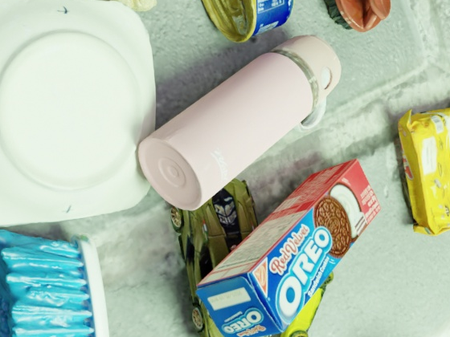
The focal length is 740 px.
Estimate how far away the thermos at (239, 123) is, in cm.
61.2
